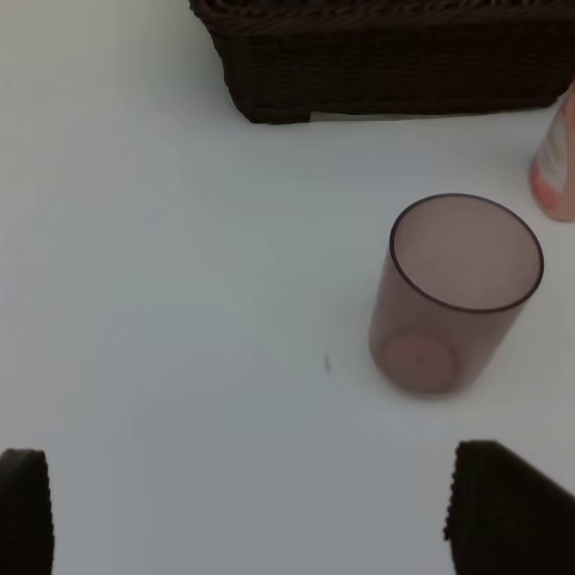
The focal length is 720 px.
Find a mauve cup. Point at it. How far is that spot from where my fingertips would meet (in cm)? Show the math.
Where the fingertips would meet: at (250, 470), depth ≈ 12.4 cm
Mauve cup: at (465, 260), depth ≈ 36.8 cm
Ahead = object depth - fingertip depth = 36.8 - 12.4 = 24.4 cm
Right of the fingertips ≈ 11.5 cm
Down from the fingertips ≈ -4.7 cm
Straight-line distance = sqrt(ahead^2 + right^2 + down^2) = sqrt(24.4^2 + 11.5^2 + (-4.7)^2) = 27.4 cm
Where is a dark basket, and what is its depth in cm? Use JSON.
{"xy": [300, 59], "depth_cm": 46.6}
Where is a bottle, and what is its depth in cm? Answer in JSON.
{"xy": [568, 173], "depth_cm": 44.1}
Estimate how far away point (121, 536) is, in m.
0.359
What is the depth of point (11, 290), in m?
0.442
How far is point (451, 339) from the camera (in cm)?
33.9
